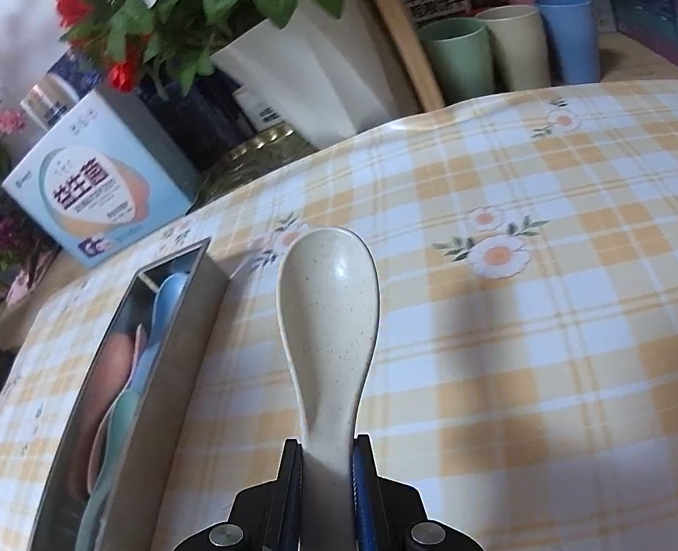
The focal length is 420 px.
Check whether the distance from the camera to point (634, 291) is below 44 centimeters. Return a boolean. true
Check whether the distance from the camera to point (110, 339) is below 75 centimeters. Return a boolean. true
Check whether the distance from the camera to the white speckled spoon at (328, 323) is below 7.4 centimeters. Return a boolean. false
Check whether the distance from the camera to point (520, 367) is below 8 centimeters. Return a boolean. false
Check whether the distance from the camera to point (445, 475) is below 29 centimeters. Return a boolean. true
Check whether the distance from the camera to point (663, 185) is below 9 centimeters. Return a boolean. false
